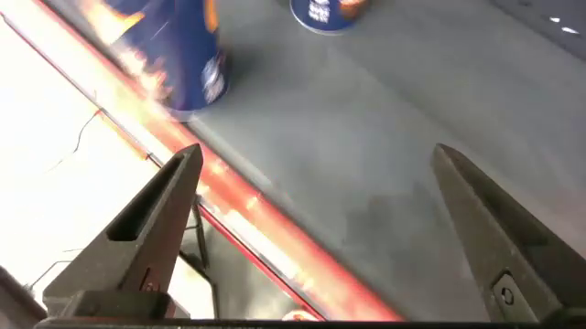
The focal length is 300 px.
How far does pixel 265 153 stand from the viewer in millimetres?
219

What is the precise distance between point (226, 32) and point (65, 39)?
13.0 cm

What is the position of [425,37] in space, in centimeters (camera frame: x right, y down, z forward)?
(11.7, -11.4, 26.6)

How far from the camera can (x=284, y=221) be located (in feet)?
0.683

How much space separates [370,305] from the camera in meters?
0.198

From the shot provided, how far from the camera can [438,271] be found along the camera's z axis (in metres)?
0.204

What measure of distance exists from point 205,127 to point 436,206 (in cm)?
17.7

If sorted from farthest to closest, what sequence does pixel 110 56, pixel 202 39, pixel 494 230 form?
pixel 110 56 → pixel 202 39 → pixel 494 230

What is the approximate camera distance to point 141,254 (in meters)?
0.075

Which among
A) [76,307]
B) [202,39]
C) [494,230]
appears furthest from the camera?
[202,39]

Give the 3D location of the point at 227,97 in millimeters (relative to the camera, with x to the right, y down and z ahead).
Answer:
(-50, -52, 230)

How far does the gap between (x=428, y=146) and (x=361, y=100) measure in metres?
0.064

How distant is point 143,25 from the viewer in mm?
143

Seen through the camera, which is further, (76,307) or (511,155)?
(511,155)

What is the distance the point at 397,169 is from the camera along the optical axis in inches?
8.88

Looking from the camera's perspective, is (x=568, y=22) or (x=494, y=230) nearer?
(x=494, y=230)

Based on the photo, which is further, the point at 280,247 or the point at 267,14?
the point at 267,14

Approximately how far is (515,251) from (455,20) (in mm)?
271

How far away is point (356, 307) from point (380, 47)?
0.206 m

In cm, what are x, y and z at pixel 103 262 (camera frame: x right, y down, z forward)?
(-4.4, 2.3, 7.1)

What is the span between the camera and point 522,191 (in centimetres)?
23.0

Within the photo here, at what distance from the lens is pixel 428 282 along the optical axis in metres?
0.200

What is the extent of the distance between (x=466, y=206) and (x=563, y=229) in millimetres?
195
